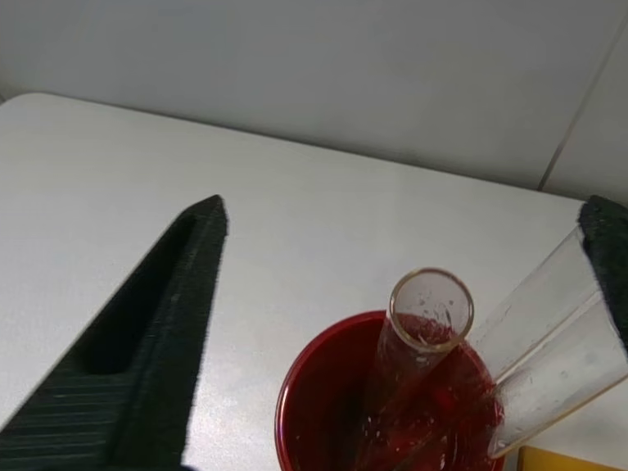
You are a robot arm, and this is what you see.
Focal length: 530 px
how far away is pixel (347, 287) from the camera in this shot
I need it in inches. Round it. 13
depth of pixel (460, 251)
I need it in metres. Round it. 0.33
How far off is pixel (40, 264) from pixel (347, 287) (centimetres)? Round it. 19
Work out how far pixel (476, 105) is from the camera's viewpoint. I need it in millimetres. 297
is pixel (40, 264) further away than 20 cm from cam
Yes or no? Yes
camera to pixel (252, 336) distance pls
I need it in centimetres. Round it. 31
